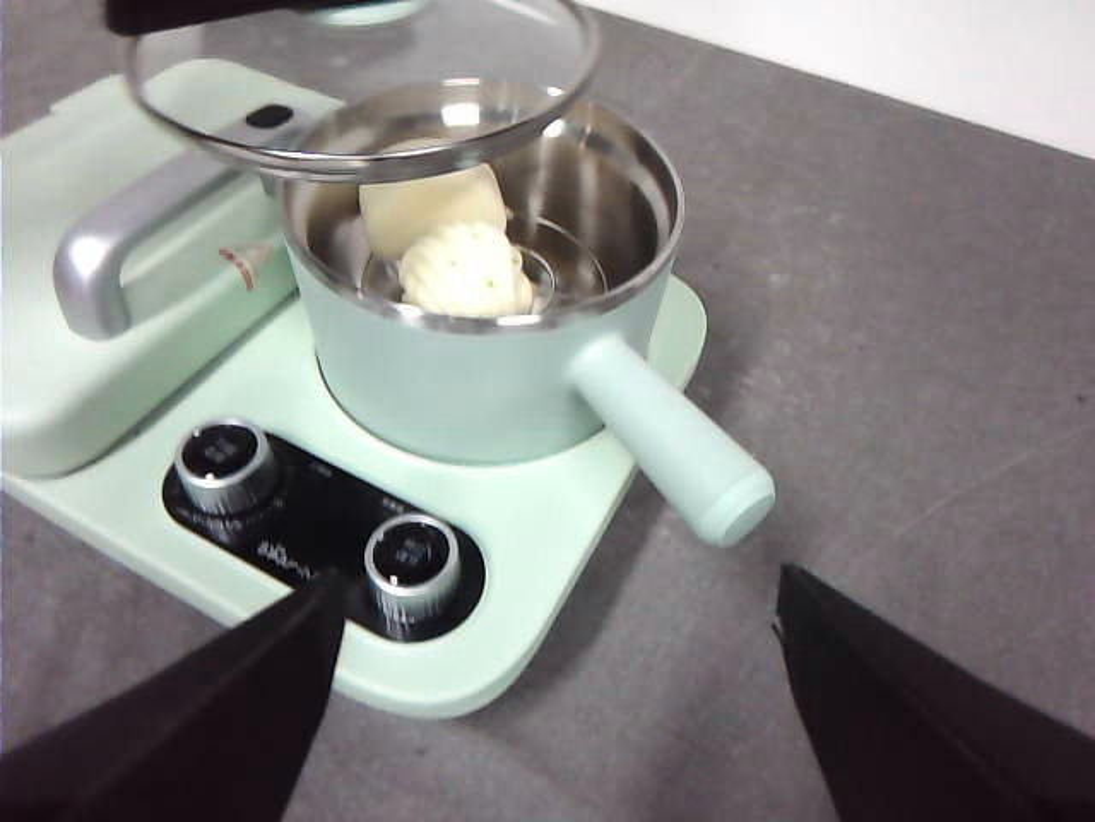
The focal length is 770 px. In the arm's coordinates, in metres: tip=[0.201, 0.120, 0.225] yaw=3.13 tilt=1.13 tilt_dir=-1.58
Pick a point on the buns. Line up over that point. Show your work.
Buns: pixel (449, 240)
Going straight down, the gripper lands: below the image
Error right in the image ≈ -0.046 m
Error up in the image ≈ 0.197 m
Image right, in the arm's axes = (cos(yaw), sin(yaw)) = (cos(3.13), sin(3.13)) = (-1.000, 0.012)
Image up, in the arm's axes = (-sin(yaw), cos(yaw)) = (-0.012, -1.000)
Move = error right * image right + error up * image up = -0.046 * (-1.000, 0.012) + 0.197 * (-0.012, -1.000) = (0.044, -0.198) m
Goal = tip + move = (0.201, 0.120) + (0.044, -0.198) = (0.245, -0.078) m
Length of the move = sqrt(0.044^2 + (-0.198)^2) = 0.203 m
Lined up to begin with (within 0.02 m)? 0.203 >= 0.02, so no
